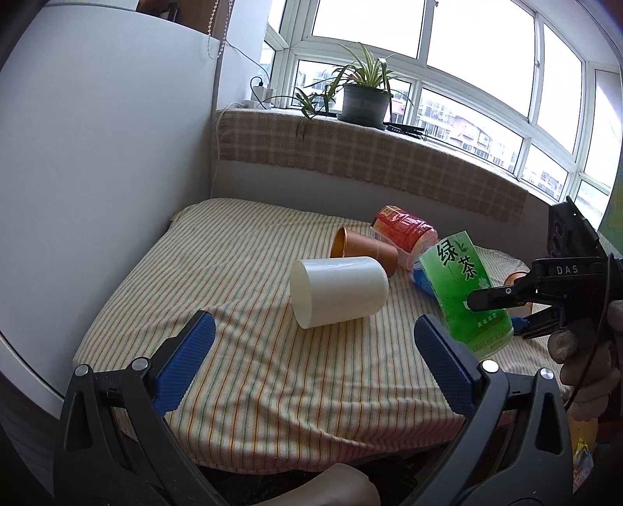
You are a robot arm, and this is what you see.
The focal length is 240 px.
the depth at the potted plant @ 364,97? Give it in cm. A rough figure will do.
54 cm.
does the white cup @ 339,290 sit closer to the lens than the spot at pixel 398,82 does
Yes.
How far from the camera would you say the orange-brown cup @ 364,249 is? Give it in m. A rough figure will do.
0.31 m.
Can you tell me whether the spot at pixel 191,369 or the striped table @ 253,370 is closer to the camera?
The spot at pixel 191,369.
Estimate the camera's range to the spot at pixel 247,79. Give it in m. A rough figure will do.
0.59 m.
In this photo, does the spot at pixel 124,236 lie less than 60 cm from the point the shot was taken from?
Yes.
